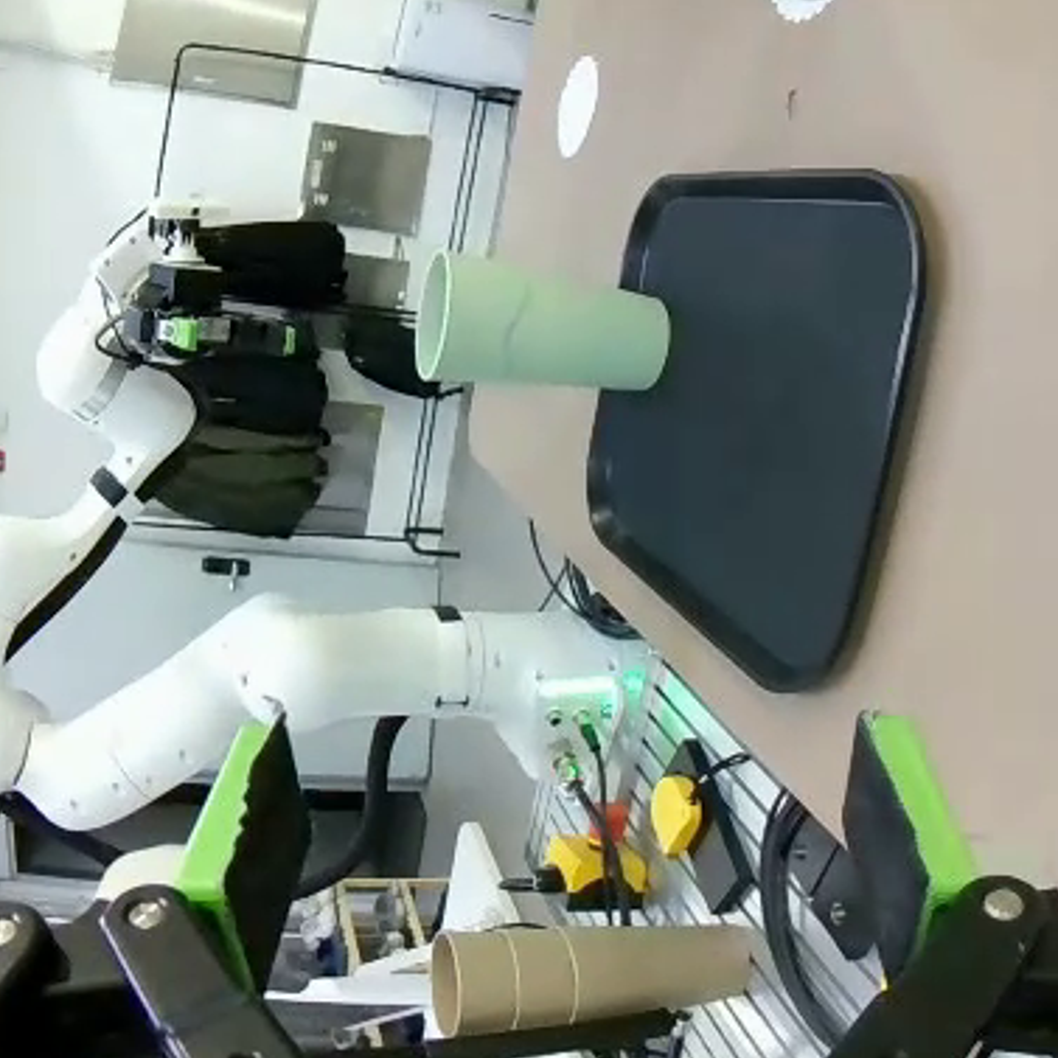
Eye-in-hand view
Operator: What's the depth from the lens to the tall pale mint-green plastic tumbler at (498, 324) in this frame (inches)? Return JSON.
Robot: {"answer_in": 24.7}
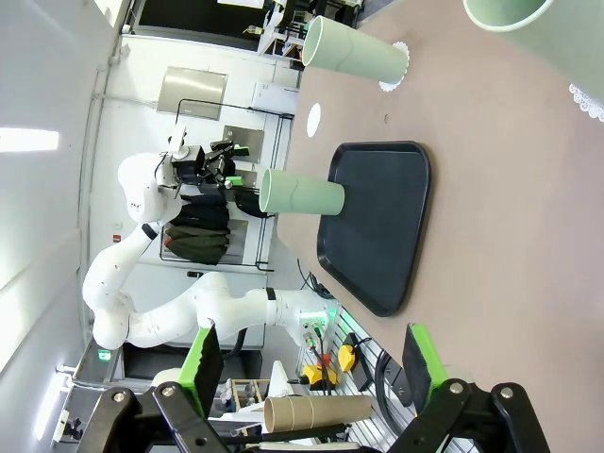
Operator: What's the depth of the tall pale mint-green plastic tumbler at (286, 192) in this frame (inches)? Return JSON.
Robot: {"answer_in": 24.7}
